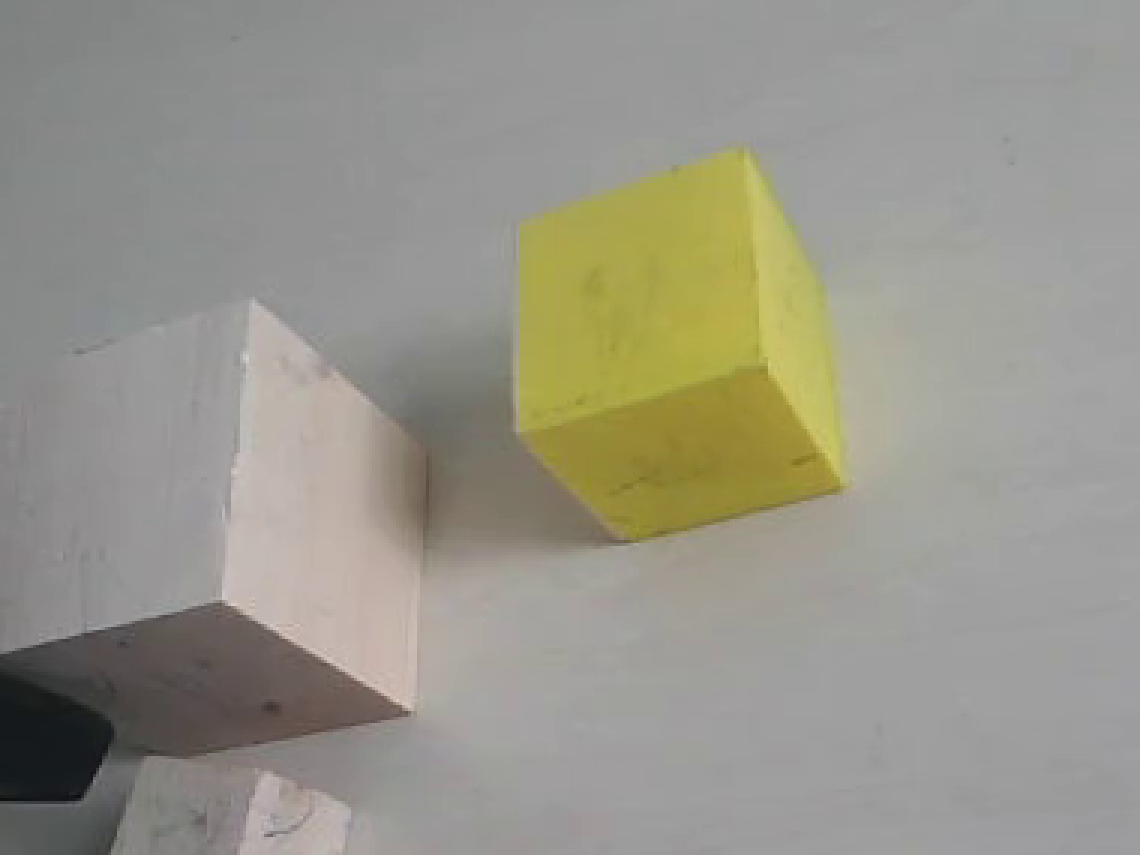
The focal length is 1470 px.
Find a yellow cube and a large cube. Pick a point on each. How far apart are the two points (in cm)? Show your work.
Yellow cube: at (673, 325), depth ~ 32.5 cm
Large cube: at (199, 511), depth ~ 33.4 cm
Difference across the image ~ 11.4 cm
Depth difference = 33.4 - 32.5 = 0.9 cm
Straight-line distance = sqrt(difference across the image**2 + depth difference**2) = sqrt(11.4**2 + 0.9**2) = 11.4 cm
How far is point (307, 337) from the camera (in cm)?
46.1
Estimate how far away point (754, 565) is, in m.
0.365
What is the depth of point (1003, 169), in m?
0.377
